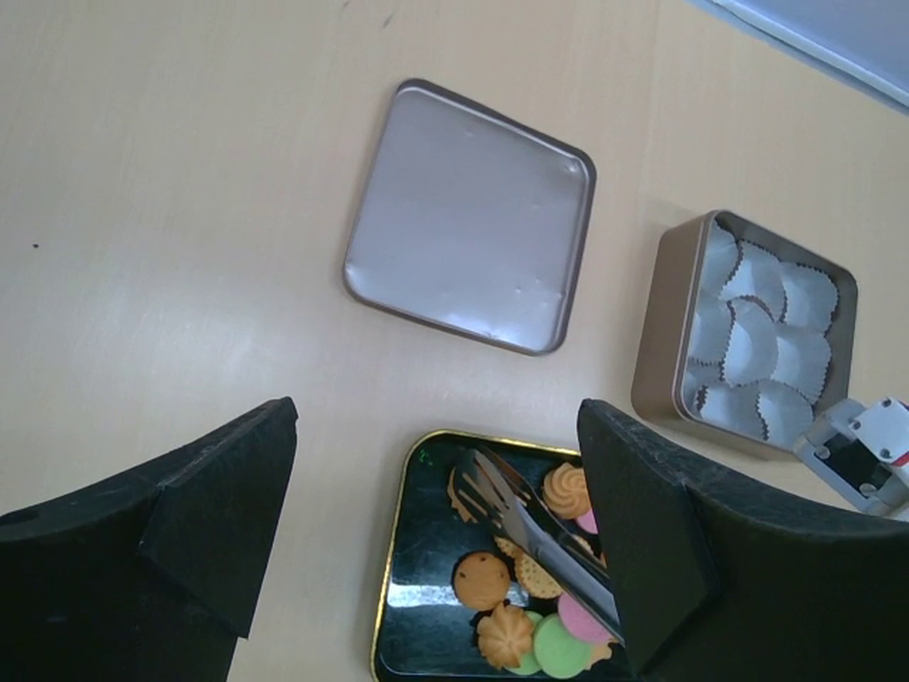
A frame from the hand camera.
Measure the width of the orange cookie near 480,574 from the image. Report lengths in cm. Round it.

About 4 centimeters, judging by the image.

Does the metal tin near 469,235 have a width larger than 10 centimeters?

Yes

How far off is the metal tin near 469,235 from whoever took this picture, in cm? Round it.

44 centimeters or so.

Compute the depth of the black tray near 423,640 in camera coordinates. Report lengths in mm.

Estimated at 393 millimeters.

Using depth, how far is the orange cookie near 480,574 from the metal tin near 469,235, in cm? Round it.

About 26 centimeters, straight-line.

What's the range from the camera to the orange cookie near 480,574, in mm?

The camera is 403 millimeters from the orange cookie near 480,574.

